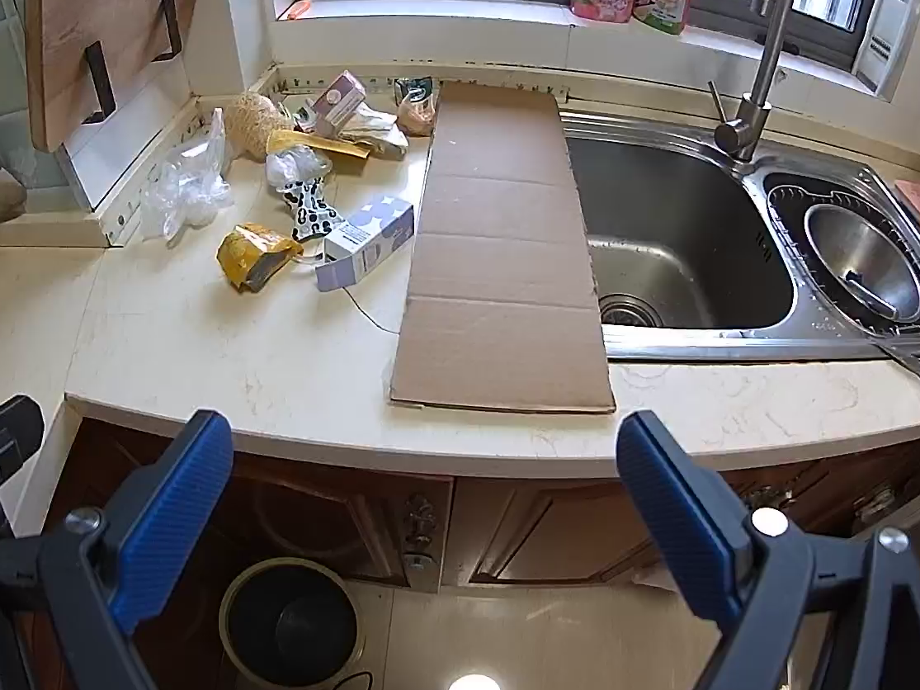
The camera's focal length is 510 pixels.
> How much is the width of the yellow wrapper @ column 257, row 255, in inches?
That'd be about 2.3 in.
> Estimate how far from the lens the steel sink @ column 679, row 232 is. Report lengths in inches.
Depth: 26.8 in.
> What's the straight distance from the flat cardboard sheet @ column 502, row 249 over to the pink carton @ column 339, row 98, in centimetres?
approx 24.1 cm
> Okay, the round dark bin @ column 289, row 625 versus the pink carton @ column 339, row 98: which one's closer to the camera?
The pink carton is in front.
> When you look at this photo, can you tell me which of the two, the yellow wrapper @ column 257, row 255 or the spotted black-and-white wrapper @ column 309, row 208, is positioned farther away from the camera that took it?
The spotted black-and-white wrapper is deeper.
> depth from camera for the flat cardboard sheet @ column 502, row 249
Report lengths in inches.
That's 17.7 in.
